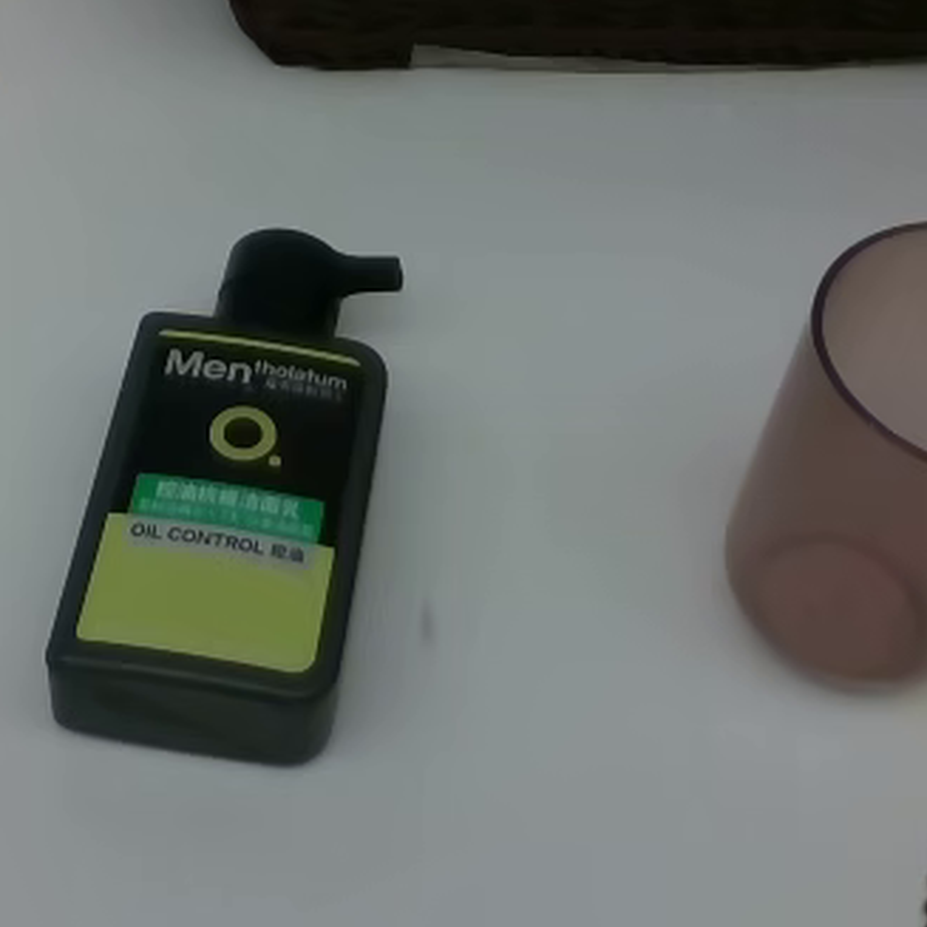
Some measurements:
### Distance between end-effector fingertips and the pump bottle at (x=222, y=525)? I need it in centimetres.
26.3

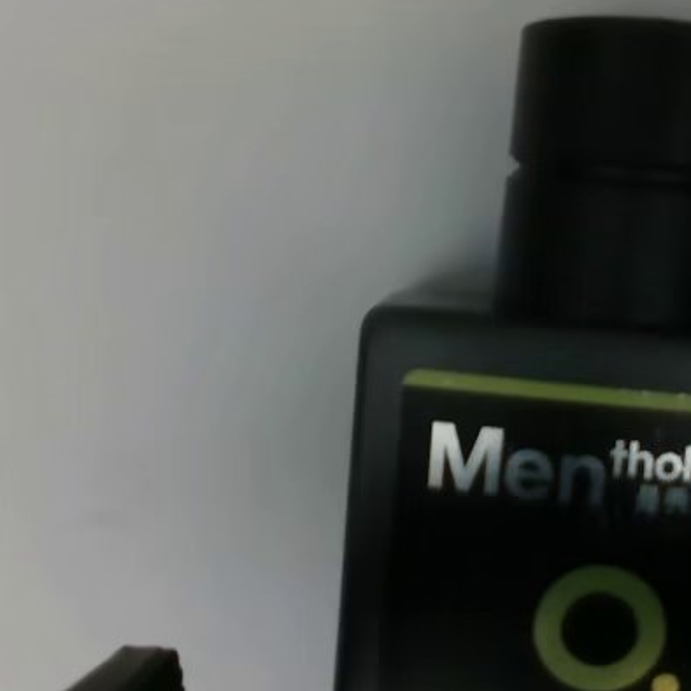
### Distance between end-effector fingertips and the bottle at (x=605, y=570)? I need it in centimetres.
1.5

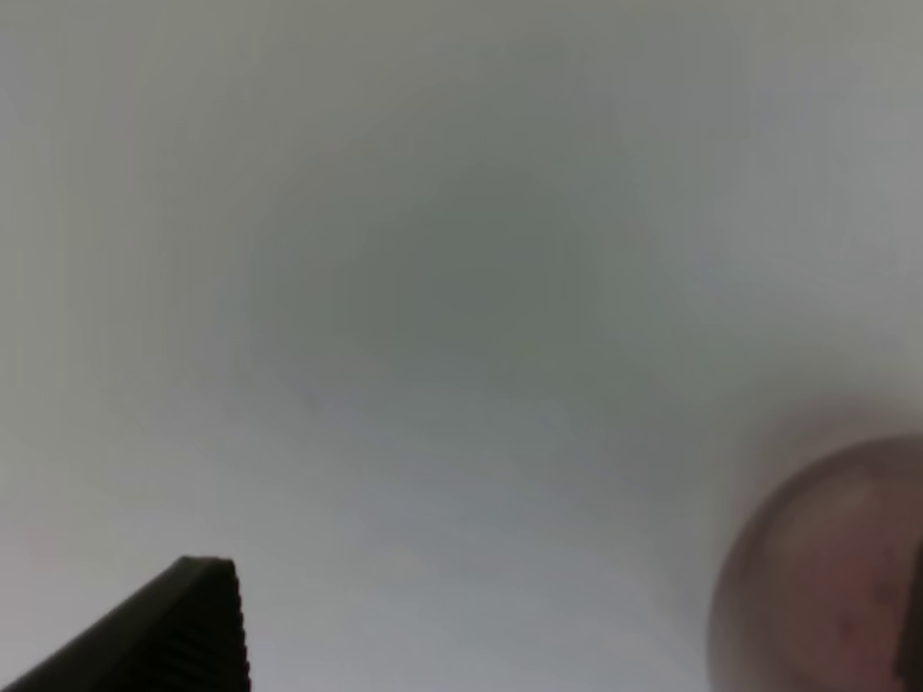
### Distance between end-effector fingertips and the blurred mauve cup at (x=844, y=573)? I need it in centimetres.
6.3

